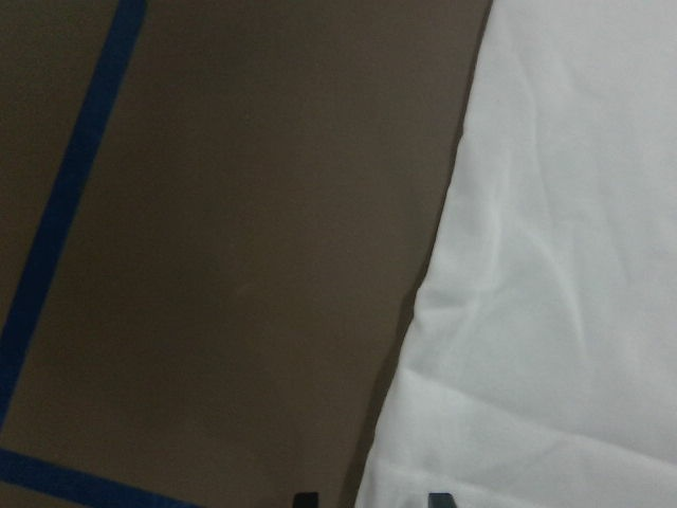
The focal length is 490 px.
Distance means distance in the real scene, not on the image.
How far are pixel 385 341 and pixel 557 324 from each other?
0.201ft

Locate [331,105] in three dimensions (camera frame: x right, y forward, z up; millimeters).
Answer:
(-3, 172, 53)

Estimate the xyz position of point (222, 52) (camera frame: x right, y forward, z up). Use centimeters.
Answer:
(-4.1, 17.2, 7.2)

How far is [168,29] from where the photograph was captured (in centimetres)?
17.2

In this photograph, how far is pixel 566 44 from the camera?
17.9cm

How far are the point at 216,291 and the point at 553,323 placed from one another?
117 mm

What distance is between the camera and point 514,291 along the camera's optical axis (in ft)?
0.564

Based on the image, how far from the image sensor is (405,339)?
0.168 m

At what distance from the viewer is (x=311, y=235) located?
16.9cm

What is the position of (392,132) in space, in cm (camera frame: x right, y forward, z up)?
(1.9, 17.2, 4.3)

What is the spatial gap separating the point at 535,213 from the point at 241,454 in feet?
0.429

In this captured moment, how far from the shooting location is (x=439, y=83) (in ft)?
0.574

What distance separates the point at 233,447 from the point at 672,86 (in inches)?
7.91

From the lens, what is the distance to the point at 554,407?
17.0 cm

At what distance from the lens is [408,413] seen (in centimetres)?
16.6

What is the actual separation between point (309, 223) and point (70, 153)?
8.5 centimetres

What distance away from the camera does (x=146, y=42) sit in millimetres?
172

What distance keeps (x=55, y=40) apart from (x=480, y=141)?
0.154m
